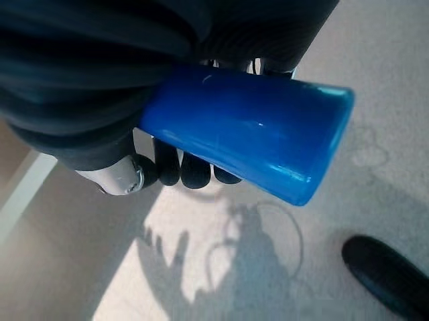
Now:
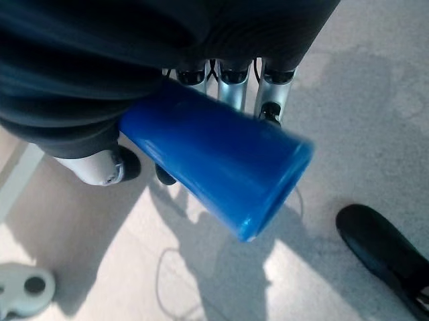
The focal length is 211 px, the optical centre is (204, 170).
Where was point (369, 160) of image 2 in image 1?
[361, 189]
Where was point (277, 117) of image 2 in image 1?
moved
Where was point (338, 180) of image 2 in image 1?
[335, 211]
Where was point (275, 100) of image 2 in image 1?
moved
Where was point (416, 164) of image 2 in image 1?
[408, 188]
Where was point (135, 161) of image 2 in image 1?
moved
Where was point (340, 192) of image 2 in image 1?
[340, 224]
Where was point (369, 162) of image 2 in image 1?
[362, 190]
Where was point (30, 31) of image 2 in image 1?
on the gripper
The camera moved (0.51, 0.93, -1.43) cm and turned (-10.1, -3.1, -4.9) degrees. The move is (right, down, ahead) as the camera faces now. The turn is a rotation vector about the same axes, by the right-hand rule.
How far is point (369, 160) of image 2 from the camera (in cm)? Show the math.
Same point in image 1: (361, 189)
Lens distortion: small
Corrected for the turn = (361, 189) rotated by (10.1, 3.1, 4.9) degrees = (378, 166)
Shift in x = 378 - 369 = 9 px, too small to triangulate
Depth by eye ~ 36.4 cm
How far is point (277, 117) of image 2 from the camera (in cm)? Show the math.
Same point in image 1: it moved, so can't triangulate
Depth by eye ~ 13.4 cm
